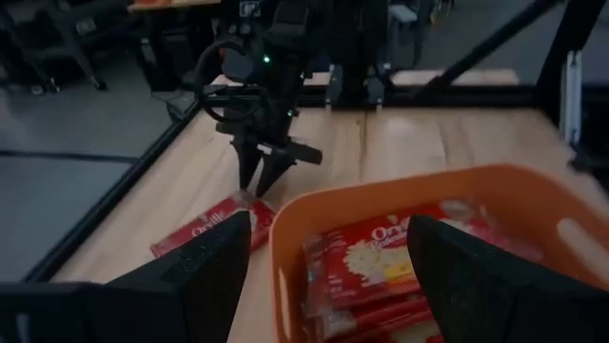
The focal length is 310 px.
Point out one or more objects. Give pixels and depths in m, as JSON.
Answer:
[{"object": "basket", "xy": [533, 191], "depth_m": 0.304}]

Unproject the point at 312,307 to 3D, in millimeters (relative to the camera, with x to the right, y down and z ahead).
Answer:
(5, 110, 256)

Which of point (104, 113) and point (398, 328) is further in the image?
point (104, 113)

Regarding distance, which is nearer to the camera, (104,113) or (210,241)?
(210,241)

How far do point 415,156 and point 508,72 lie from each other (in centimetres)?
40.3

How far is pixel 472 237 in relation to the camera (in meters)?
0.083

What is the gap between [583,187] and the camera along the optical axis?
1.435 feet

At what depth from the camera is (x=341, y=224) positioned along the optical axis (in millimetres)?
326

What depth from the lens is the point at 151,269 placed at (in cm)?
6.5

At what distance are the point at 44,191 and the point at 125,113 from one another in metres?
1.043

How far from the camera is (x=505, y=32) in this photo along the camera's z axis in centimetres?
53.2

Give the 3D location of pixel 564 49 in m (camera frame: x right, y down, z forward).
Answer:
(0.456, -0.221, 0.538)

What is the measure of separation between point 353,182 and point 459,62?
335 millimetres

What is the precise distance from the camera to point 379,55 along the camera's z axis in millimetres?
601

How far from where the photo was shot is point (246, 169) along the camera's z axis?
0.486 m

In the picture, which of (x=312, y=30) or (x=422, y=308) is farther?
(x=312, y=30)

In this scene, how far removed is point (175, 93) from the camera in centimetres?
306.2

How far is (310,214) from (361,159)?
249mm
